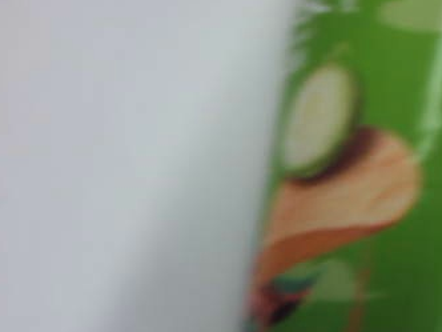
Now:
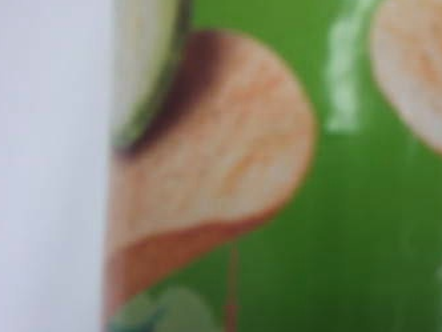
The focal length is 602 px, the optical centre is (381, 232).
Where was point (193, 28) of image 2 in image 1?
moved
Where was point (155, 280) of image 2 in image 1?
moved
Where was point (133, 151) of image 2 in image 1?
moved
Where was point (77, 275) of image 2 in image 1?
out of view
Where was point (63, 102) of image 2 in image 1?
out of view
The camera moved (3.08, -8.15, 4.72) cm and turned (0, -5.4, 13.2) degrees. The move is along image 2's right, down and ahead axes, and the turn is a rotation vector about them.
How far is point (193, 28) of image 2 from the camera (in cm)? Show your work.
Match in image 1: it moved, so can't triangulate
Estimated depth ≈ 6.5 cm
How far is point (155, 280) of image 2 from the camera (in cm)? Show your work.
Match in image 1: it moved, so can't triangulate
Estimated depth ≈ 6.8 cm
